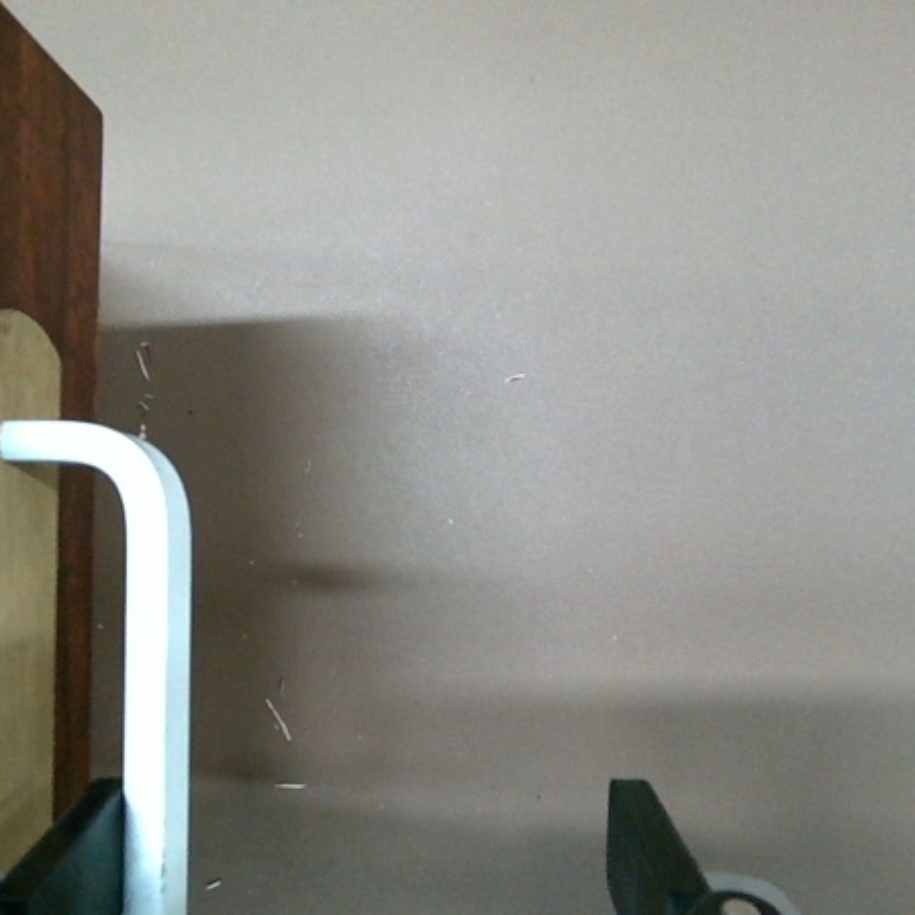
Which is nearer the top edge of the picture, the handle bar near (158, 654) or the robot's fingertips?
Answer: the handle bar near (158, 654)
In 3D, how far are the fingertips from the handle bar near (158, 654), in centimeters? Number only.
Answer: 5.6
